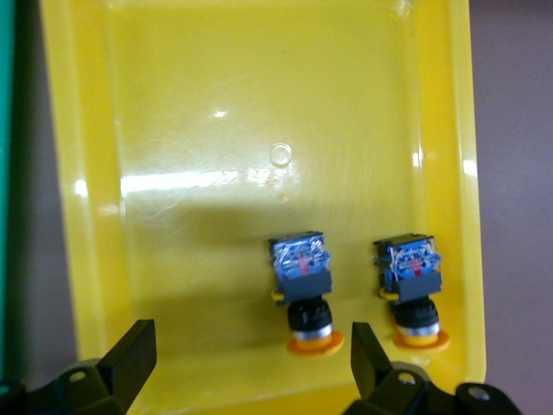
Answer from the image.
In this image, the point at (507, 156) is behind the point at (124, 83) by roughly 5.3 cm.
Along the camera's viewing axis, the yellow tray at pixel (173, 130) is 22.2 cm out.
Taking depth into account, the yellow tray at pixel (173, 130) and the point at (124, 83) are 4.2 cm apart.
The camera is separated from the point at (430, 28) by 23.7 cm.
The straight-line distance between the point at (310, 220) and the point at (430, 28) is 16.2 cm.
